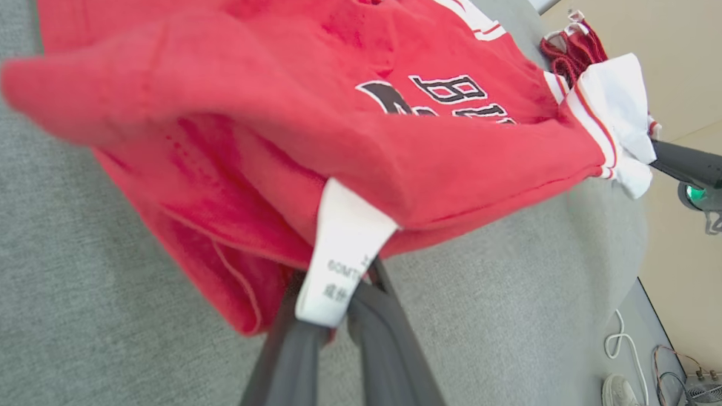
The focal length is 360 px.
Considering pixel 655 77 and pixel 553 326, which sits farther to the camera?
pixel 655 77

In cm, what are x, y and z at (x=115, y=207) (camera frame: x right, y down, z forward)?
(-9.4, 0.2, 13.1)

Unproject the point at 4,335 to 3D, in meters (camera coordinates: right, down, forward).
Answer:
(-0.111, 0.042, 0.102)

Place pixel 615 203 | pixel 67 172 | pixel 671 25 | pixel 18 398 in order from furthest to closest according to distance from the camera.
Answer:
1. pixel 671 25
2. pixel 615 203
3. pixel 67 172
4. pixel 18 398

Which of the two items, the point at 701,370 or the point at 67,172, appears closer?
the point at 67,172

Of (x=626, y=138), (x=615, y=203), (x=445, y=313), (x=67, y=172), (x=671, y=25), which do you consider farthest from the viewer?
(x=671, y=25)

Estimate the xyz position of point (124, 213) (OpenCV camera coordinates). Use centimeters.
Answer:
(-9.1, 0.4, 13.2)

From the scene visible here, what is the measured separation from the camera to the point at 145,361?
0.401ft

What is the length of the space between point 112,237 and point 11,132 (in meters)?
0.055

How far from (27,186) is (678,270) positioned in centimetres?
159.8

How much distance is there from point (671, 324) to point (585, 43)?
48.50 inches

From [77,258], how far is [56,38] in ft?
0.303

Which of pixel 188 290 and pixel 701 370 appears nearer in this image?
pixel 188 290

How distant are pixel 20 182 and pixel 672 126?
155.0 centimetres

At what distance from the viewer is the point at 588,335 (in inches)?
13.00

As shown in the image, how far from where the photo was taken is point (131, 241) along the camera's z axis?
0.428 ft

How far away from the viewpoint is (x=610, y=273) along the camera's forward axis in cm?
39.0

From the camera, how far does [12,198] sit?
11.4 cm

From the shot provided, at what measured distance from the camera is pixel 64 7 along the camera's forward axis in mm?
136

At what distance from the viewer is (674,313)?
4.074 feet

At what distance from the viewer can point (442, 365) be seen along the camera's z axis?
20.8 centimetres

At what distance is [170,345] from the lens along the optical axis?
0.128m

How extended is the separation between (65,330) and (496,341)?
23.0cm
